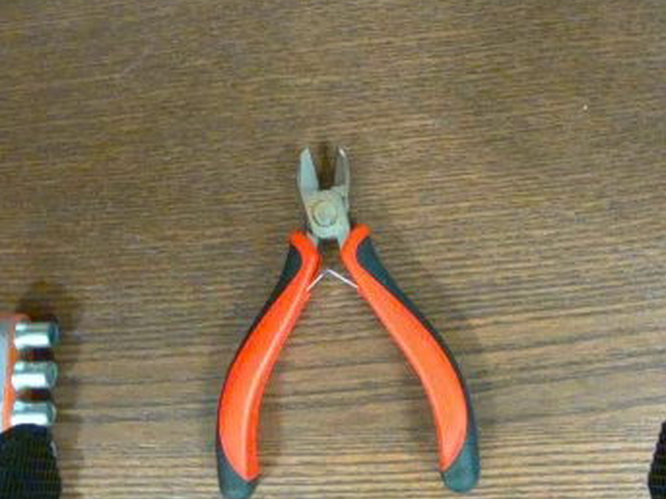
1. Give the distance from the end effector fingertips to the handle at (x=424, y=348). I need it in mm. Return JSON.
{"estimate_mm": 88}
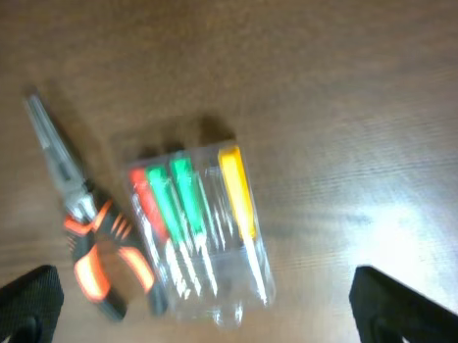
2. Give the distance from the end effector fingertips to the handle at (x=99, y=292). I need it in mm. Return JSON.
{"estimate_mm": 154}
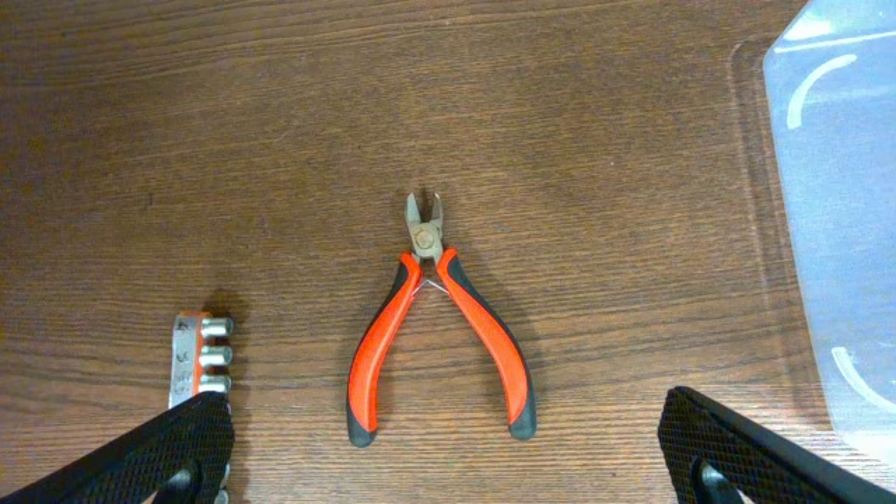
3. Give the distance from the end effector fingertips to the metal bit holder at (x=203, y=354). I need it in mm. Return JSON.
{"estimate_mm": 147}
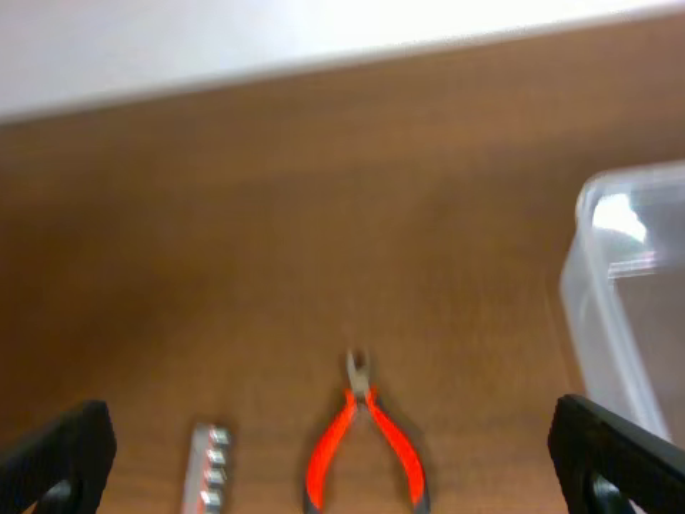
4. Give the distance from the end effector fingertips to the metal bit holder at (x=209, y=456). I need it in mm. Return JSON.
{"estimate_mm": 248}
